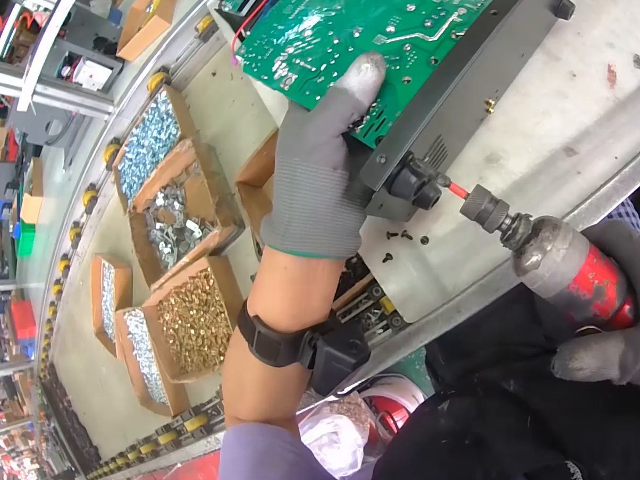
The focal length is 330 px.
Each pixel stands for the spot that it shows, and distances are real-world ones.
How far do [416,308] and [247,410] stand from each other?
0.179 meters

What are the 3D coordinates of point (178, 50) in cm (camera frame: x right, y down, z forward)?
(-29.6, -35.6, 51.2)

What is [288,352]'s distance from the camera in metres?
0.233

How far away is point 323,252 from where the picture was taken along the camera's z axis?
0.671ft

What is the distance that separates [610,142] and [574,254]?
0.185m

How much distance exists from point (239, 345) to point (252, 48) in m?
0.239

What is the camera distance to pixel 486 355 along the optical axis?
28.3 centimetres

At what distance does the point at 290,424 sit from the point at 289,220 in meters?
0.210

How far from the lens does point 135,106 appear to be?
0.552m

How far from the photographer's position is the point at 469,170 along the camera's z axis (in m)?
0.256

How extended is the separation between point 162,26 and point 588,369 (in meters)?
0.735

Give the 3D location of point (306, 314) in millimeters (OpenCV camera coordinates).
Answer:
(-11, 52, 227)

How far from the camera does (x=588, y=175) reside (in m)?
0.208

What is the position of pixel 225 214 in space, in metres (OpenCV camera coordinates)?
(-0.133, -0.035, 0.444)

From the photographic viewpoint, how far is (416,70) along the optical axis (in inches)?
6.87

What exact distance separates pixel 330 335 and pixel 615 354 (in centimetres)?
17.3

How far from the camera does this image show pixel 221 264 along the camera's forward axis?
18.33 inches

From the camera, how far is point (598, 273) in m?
0.116
